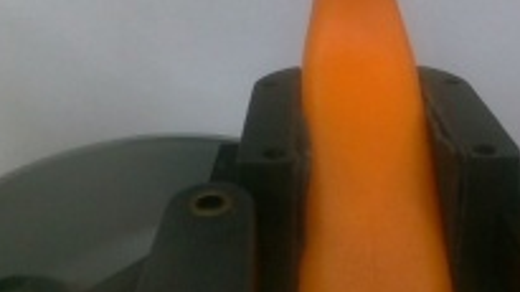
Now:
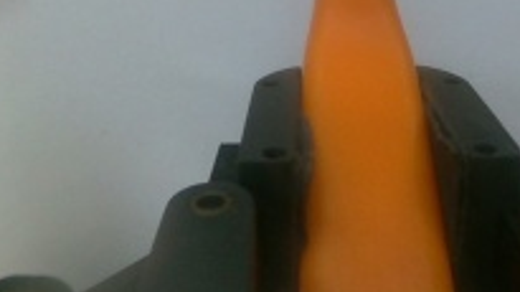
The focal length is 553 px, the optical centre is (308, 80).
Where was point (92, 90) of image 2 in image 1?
out of view
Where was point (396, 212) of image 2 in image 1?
moved
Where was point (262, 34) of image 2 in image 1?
out of view
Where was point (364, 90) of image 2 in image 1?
moved
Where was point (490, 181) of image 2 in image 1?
on the gripper
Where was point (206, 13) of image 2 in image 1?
out of view
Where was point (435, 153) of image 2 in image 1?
on the gripper
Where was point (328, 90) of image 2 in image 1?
moved
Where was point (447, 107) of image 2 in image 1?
on the gripper
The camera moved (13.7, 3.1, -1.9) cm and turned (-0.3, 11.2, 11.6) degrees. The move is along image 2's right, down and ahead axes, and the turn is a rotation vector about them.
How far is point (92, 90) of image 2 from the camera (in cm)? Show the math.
Same point in image 1: out of view, so can't triangulate
Depth ≈ 22.1 cm
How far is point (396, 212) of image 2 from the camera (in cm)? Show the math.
Same point in image 1: it moved, so can't triangulate
Depth ≈ 8.1 cm
